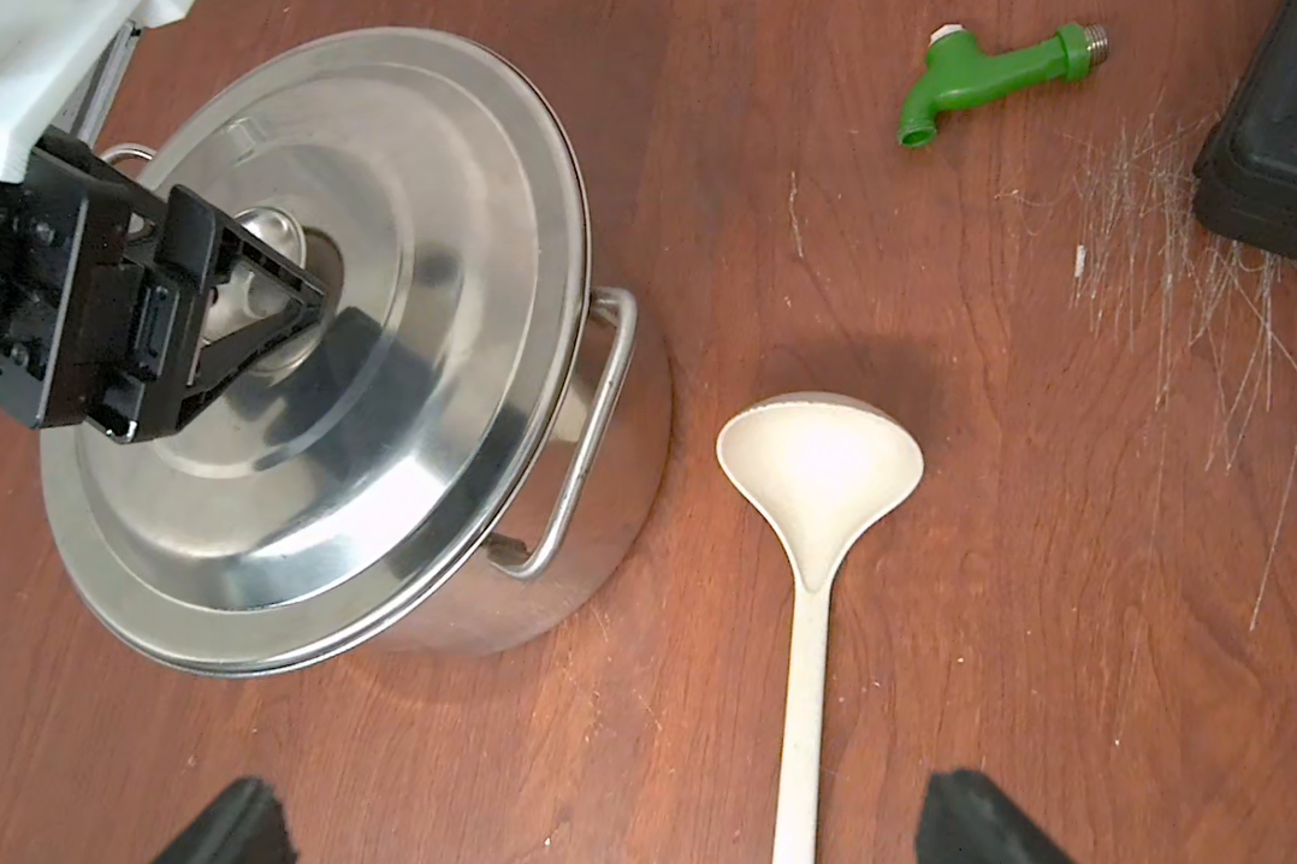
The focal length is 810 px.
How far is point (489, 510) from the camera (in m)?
0.28
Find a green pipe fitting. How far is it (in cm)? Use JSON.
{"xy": [973, 78], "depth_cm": 43.8}
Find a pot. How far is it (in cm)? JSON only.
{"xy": [412, 484], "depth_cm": 29.0}
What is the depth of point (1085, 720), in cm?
34.6
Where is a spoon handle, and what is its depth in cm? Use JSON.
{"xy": [805, 685], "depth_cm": 37.4}
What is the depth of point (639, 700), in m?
0.41
